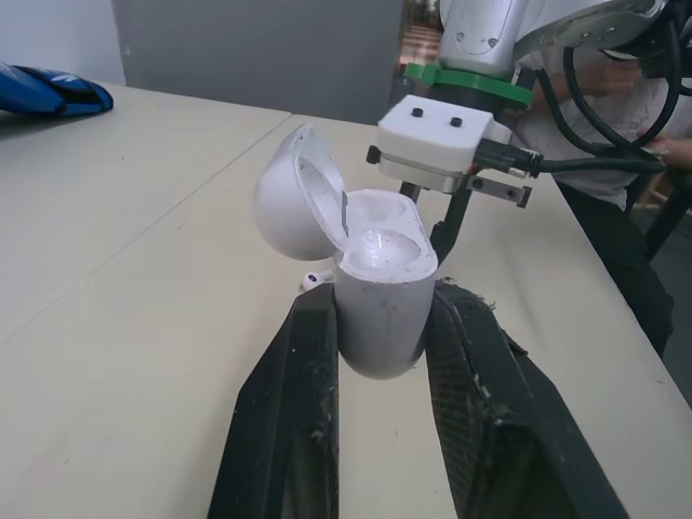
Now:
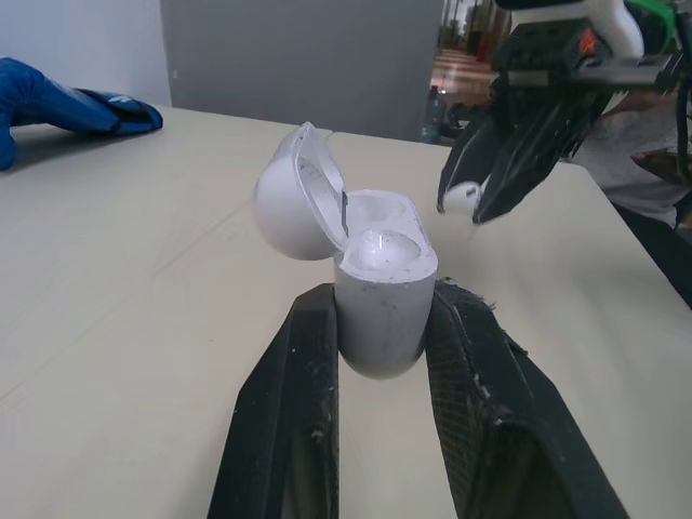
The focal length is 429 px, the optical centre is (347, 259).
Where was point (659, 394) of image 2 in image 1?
[580, 375]
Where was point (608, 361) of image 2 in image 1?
[538, 345]
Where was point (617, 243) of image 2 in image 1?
[560, 230]
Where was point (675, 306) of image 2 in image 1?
[605, 291]
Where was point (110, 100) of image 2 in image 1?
[54, 79]
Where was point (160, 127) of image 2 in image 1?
[110, 108]
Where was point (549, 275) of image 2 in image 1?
[492, 262]
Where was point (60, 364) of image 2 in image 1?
out of view
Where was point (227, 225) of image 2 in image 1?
[176, 214]
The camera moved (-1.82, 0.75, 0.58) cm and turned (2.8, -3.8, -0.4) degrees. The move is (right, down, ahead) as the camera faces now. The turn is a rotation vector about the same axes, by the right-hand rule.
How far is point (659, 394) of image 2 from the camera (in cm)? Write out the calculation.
Same point in image 1: (580, 375)
Lens distortion: small
Corrected for the turn = (580, 375) rotated by (-2.8, 3.8, 0.4) degrees = (621, 405)
Shift in x = 621 - 659 = -38 px
Pixels from centre = 621 - 347 = 274 px
Depth = (focal length * move right - pixels from centre * move ahead) / shift = (429 * (-1.82) - 274 * 0.58) / (-38) = (-780.78 - 158.92) / (-38) = -939.7 / (-38) = 24.7 cm
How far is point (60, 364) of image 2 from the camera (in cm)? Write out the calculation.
Same point in image 1: out of view, so can't triangulate
Depth by eye ≈ 22.6 cm
